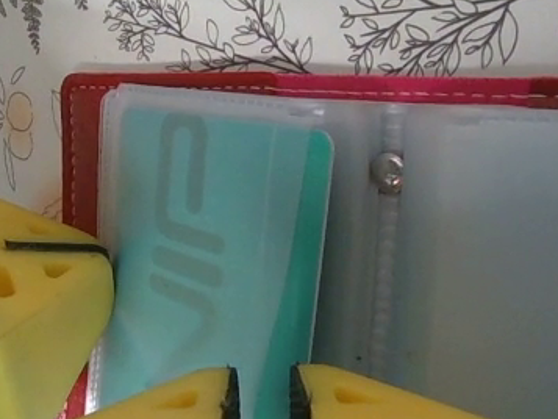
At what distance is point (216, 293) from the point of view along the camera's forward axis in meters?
0.11

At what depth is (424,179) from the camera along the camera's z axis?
0.10 metres

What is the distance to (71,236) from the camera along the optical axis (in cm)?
12.7

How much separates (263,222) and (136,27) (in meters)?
0.06

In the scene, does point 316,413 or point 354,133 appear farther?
point 354,133

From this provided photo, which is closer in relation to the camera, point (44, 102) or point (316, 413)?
point (316, 413)

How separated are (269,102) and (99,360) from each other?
7.2cm

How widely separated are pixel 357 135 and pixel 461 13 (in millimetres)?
25

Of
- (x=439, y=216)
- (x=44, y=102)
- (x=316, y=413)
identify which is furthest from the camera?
(x=44, y=102)

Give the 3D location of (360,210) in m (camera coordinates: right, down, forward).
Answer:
(0.013, 0.000, 0.102)

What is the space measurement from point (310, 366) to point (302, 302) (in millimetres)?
17

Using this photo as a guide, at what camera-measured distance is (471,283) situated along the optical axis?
0.10m

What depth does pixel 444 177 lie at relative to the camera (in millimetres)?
95

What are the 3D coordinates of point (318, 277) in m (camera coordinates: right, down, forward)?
(0.006, 0.011, 0.103)

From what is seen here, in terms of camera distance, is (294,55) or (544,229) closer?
(544,229)

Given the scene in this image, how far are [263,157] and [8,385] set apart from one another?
5.6cm

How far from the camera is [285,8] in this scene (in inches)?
4.35

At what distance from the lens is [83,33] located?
0.450ft

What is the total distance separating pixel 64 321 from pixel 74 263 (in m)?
0.01

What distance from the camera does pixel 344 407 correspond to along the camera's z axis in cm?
7.7

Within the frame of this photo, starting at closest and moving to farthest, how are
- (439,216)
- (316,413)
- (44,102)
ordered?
(316,413) → (439,216) → (44,102)

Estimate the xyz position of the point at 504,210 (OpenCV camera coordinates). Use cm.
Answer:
(3.3, 0.0, 9.1)

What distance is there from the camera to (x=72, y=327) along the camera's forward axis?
116mm
